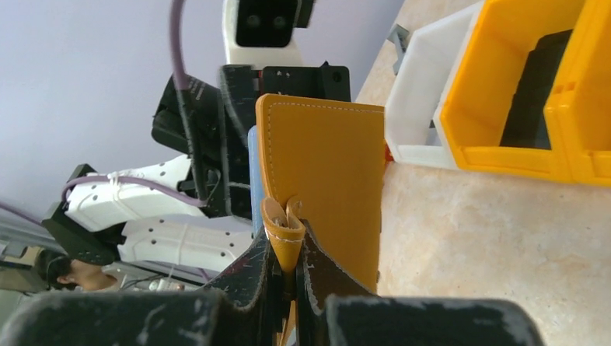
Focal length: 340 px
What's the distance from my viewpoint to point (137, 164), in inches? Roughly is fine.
29 inches
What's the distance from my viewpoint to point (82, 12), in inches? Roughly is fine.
25 inches
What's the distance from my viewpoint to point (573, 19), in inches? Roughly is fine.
13 inches
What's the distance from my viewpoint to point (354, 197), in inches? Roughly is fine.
6 inches
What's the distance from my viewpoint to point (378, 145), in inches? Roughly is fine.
6 inches
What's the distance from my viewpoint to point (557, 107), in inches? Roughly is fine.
10 inches
